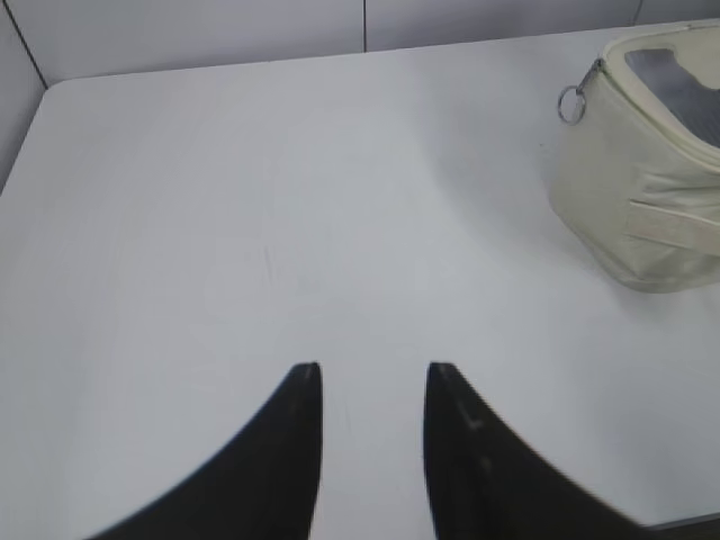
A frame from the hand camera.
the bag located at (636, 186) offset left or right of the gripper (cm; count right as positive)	+18.0
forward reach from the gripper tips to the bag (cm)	26.5
